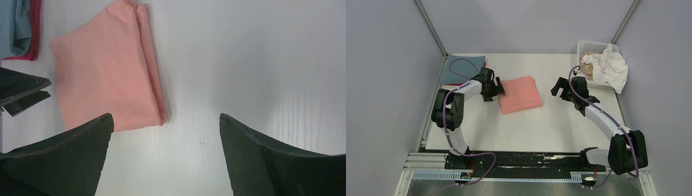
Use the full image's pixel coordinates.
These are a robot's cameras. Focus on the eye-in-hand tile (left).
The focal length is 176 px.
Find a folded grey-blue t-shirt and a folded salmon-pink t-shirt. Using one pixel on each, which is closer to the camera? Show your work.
Folded grey-blue t-shirt: pixel (14, 26), depth ≈ 41.6 cm
Folded salmon-pink t-shirt: pixel (106, 78), depth ≈ 31.6 cm
Compare the depths: 31.6 < 41.6
Closer to the camera: folded salmon-pink t-shirt
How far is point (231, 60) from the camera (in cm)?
23.6
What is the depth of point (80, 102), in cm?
35.3
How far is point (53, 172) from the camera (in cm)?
7.6
